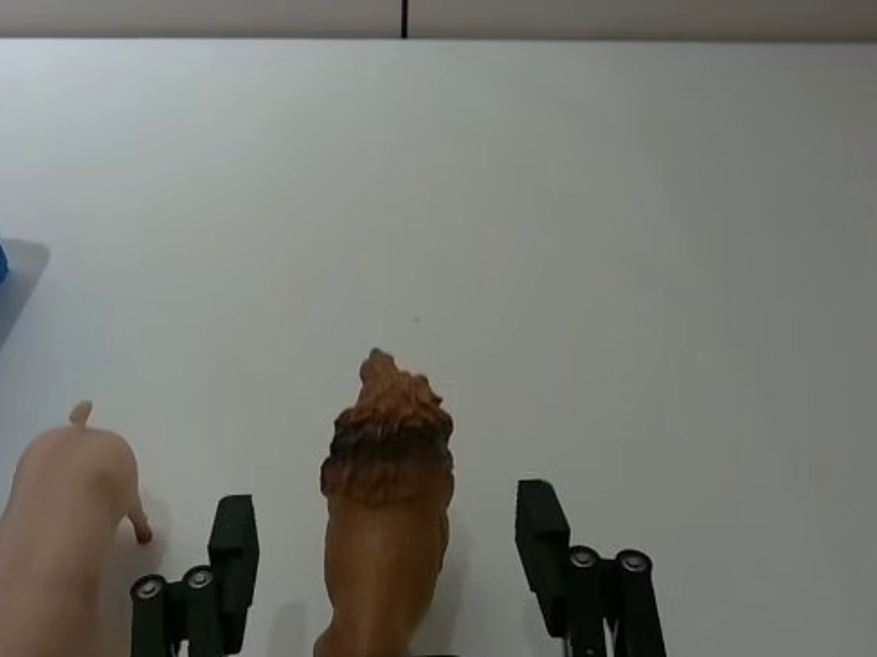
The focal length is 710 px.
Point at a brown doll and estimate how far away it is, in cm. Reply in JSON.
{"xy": [386, 528], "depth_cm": 15.8}
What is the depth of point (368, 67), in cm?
46.4
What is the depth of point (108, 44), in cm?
49.5
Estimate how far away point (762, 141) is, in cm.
40.1
